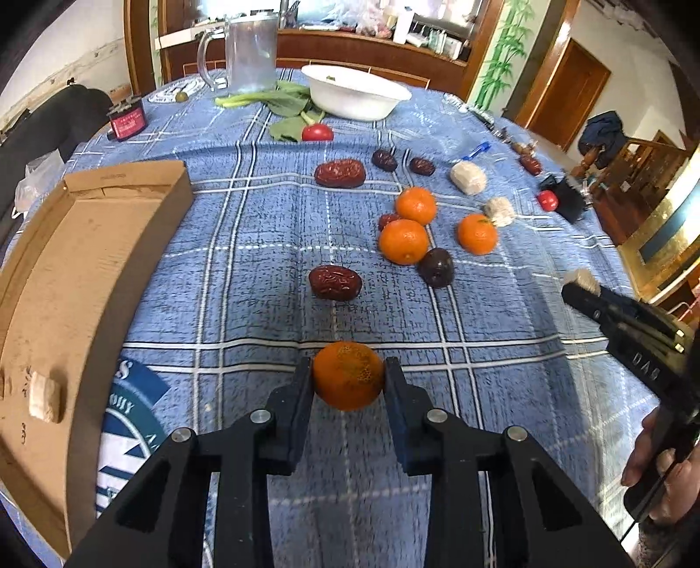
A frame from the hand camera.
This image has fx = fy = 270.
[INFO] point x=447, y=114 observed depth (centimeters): 38.7
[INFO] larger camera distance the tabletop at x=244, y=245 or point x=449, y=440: tabletop at x=244, y=245
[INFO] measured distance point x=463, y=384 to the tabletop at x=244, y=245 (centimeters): 17.3
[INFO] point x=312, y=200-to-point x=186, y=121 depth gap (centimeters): 6.2
